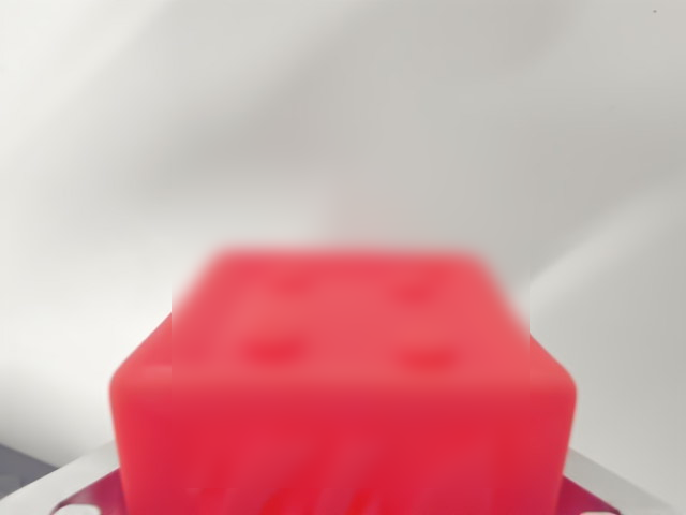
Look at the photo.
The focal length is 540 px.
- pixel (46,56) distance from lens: 5.6 inches
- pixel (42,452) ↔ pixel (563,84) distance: 7.6 inches
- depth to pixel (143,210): 6.1 inches
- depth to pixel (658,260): 6.2 inches
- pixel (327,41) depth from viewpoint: 5.5 inches
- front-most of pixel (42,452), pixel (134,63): Pixel (134,63)
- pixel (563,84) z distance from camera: 5.7 inches
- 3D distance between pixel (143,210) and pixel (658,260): 5.8 inches
